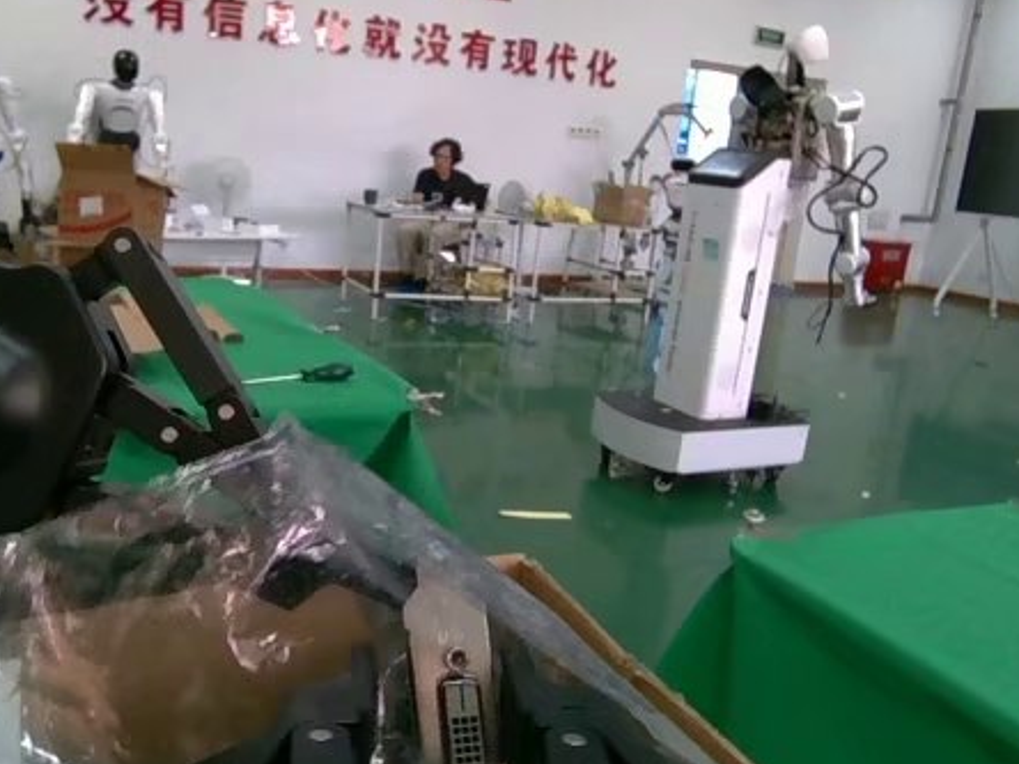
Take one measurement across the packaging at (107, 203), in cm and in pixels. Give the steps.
Physical span ≈ 41.0 cm
Opposite edges: (59, 202), (169, 205)
Span in pixels = √((169 - 59)² + (205 - 202)²) = 110 px
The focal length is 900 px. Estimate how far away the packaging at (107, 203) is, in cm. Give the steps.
Depth = focal length × physical span / span in pixels = 900 × 41.0 / 110 = 335.5 cm
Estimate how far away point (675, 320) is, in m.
3.24
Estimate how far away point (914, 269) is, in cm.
754.4
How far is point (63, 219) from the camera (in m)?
3.40
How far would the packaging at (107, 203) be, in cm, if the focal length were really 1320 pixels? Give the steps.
Depth = focal length × physical span / span in pixels = 1320 × 41.0 / 110 = 492.0 cm
